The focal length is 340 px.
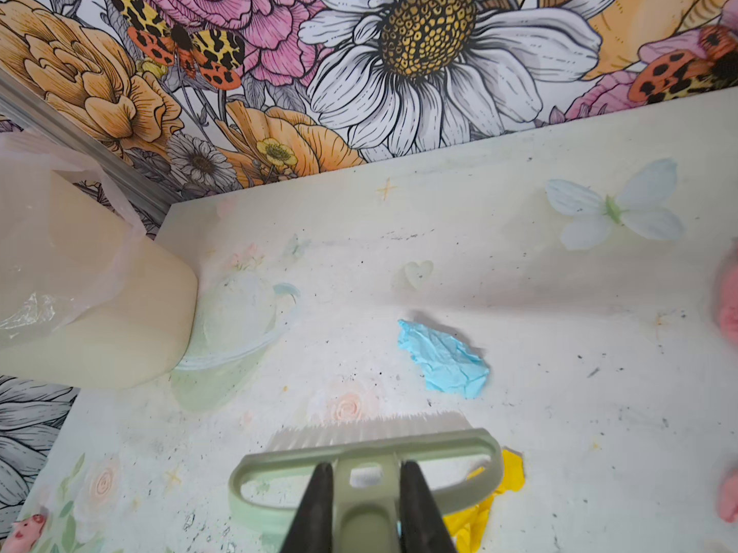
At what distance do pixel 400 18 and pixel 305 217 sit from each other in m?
0.261

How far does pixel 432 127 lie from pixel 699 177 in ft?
0.885

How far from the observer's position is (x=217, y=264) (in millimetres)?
561

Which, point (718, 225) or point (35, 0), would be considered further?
point (35, 0)

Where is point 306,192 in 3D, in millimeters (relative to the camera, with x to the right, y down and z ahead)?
(-98, -121, 538)

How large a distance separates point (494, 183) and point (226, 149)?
43.1cm

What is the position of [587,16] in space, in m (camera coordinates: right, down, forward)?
(0.194, -0.216, 0.311)

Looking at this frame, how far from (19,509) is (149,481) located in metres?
0.330

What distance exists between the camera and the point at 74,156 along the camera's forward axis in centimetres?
38.8

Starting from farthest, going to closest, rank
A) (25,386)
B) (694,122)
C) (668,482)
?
1. (25,386)
2. (694,122)
3. (668,482)

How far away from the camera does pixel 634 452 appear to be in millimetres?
236

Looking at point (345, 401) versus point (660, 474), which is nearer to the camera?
point (660, 474)

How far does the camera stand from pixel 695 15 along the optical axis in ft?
0.973

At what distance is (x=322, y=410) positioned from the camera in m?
0.359

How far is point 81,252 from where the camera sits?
1.179 feet

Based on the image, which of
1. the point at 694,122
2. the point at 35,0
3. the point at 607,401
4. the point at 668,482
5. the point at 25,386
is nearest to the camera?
the point at 668,482

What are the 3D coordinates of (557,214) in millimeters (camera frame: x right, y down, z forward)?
(184, -56, 338)

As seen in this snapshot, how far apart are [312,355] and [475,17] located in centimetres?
36.1

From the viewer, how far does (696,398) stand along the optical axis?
23.5 centimetres

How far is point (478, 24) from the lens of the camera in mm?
335

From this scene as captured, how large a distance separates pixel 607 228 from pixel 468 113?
0.204m

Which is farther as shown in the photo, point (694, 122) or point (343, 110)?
point (343, 110)

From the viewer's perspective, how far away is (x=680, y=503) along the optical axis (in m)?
0.216
